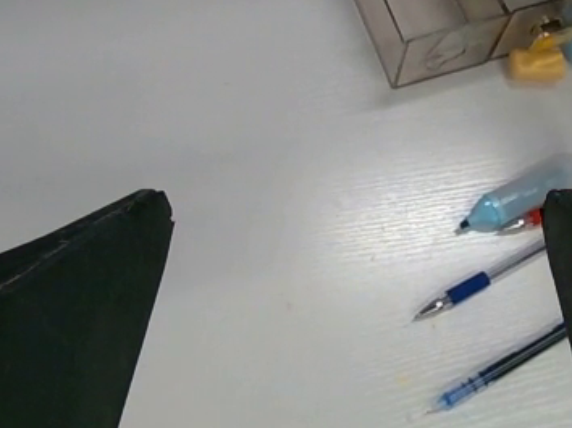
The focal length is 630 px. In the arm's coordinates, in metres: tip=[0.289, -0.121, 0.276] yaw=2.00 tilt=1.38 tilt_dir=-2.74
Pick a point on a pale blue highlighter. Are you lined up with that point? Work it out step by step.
Pale blue highlighter: pixel (563, 172)
Going straight down, the gripper lands at: (318, 364)
Error right in the picture ≈ 0.166 m
Error up in the picture ≈ 0.129 m
Picture right, in the arm's axes = (cos(yaw), sin(yaw)) = (cos(2.00), sin(2.00)) = (-0.416, 0.909)
Picture up, in the arm's axes = (-sin(yaw), cos(yaw)) = (-0.909, -0.416)
Move = error right × picture right + error up × picture up = 0.166 × (-0.416, 0.909) + 0.129 × (-0.909, -0.416) = (-0.186, 0.097) m
Target = tip + move = (0.289, -0.121) + (-0.186, 0.097) = (0.103, -0.024) m
Length of the move = √((-0.186)² + 0.097²) = 0.210 m
Lined up (within 0.02 m)? 0.210 ≥ 0.02, so no
